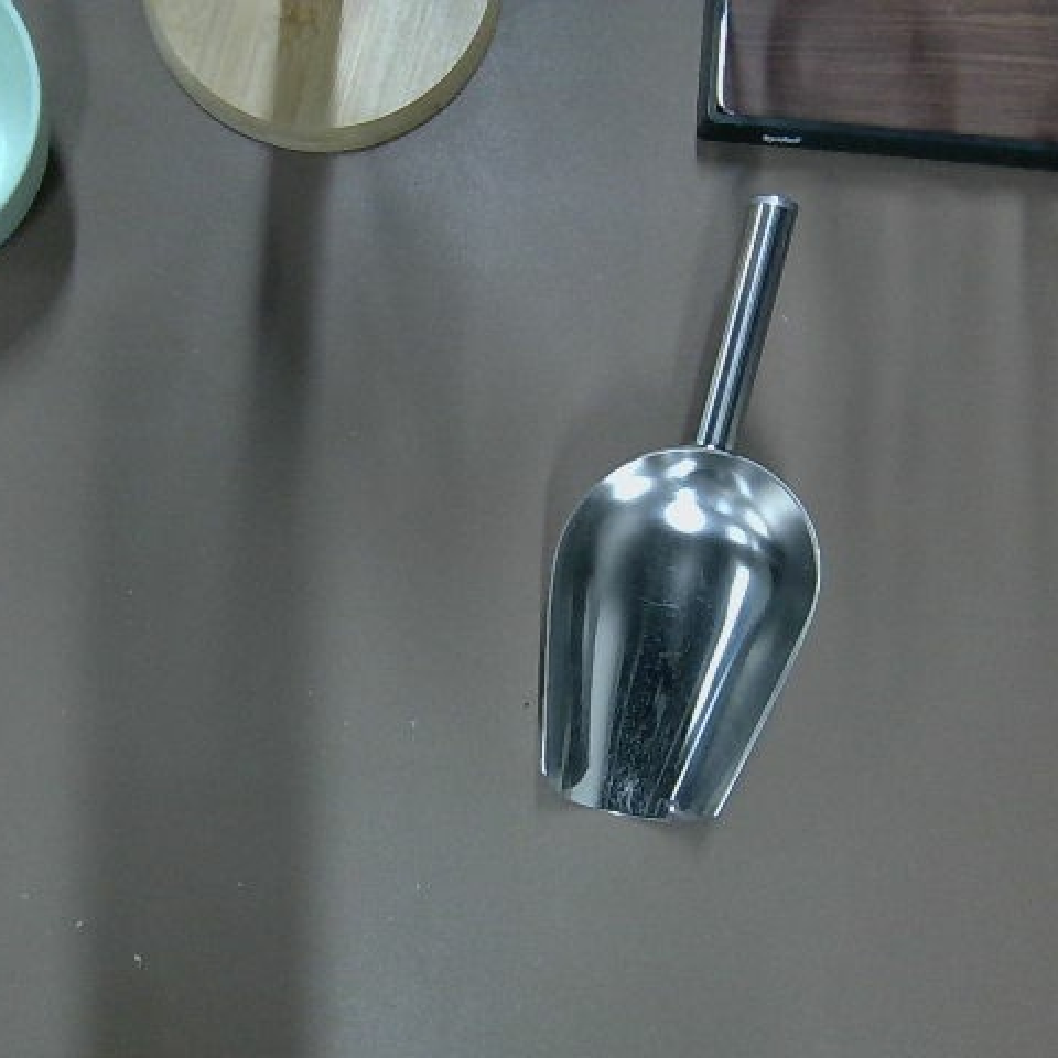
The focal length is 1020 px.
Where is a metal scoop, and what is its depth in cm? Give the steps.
Pixel: (684, 583)
Opposite edges: (613, 471), (818, 559)
Size in the image = sqrt((818 - 613)^2 + (559 - 471)^2) = 223 px
Real size ≈ 8.2 cm
Distance from the camera = focal length * real size / size in the image = 1020 * 8.2 / 223 = 37.5 cm
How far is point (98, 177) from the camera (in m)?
0.42
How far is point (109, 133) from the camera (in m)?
0.42
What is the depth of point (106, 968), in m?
0.40
